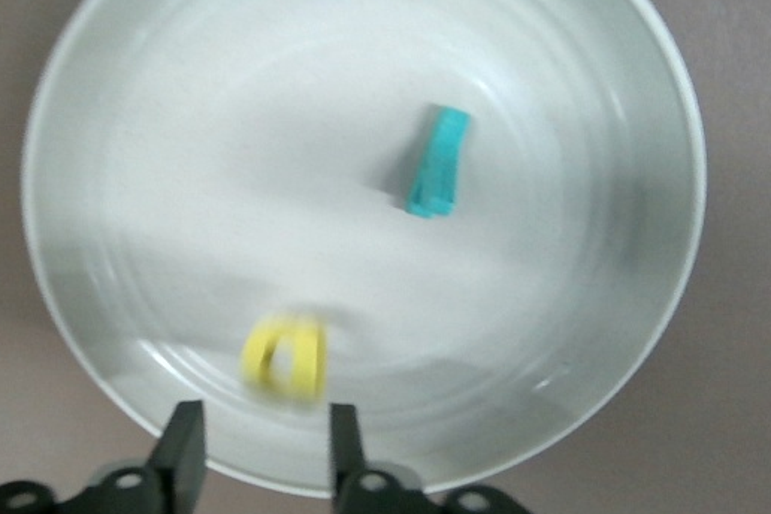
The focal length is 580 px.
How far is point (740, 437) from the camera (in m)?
0.220
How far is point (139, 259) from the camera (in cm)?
19.4
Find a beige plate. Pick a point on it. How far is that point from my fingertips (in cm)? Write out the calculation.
Where the fingertips would meet: pixel (269, 438), depth: about 16.4 cm
Beige plate: pixel (197, 93), depth: about 17.5 cm
Ahead = object depth - fingertip depth = 17.5 - 16.4 = 1.1 cm
Right of the fingertips: about -2.2 cm
Down from the fingertips: about -10.0 cm
Total distance = sqrt(ahead^2 + right^2 + down^2) = sqrt(1.1^2 + (-2.2)^2 + (-10.0)^2) = 10.3 cm
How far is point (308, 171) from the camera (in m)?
0.185
